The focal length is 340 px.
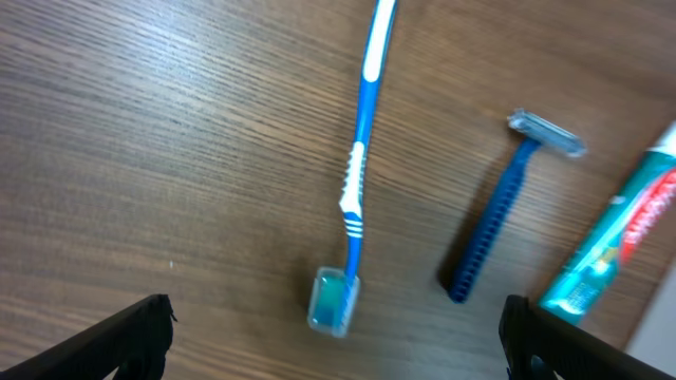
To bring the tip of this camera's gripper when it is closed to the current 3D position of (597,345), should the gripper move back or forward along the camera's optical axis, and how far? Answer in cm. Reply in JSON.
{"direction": "back", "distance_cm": 3.1}

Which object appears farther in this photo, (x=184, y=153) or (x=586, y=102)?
(x=586, y=102)

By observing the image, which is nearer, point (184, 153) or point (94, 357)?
point (94, 357)

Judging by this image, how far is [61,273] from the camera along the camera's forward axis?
7.15 inches

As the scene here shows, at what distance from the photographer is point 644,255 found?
8.83 inches

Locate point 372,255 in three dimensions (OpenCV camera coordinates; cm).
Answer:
(1.9, 3.8, 20.1)

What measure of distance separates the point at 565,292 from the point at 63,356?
0.794 feet

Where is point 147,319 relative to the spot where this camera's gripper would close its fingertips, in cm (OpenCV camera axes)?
(-4.6, -0.2, -1.2)

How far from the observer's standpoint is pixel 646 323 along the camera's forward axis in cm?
22.9

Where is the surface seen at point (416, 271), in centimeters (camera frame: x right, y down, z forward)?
(4.7, 4.9, 20.7)

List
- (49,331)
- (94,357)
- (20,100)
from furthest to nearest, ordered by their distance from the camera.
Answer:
(49,331) > (20,100) > (94,357)

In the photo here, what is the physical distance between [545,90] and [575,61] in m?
0.023

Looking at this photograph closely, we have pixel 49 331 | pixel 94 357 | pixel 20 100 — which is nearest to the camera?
pixel 94 357

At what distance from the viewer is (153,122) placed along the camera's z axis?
0.173 metres

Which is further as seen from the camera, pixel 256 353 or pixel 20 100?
pixel 256 353

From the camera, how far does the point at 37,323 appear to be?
0.185m

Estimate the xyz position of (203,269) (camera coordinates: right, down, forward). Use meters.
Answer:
(-0.076, 0.044, 0.190)

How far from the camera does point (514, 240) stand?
0.691 ft

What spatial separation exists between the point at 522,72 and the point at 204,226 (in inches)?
7.72

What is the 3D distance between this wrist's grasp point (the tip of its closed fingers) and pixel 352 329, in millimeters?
125

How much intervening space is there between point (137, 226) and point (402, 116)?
15.4cm

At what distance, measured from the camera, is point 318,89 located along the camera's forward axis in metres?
0.180

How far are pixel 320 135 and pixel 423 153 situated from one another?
59 millimetres

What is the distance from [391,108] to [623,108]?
0.143 metres

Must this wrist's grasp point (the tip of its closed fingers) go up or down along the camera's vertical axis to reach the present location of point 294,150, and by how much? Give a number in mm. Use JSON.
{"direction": "up", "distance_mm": 55}

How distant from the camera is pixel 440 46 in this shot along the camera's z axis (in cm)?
18.3

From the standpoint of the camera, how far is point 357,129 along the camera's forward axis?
0.179 m
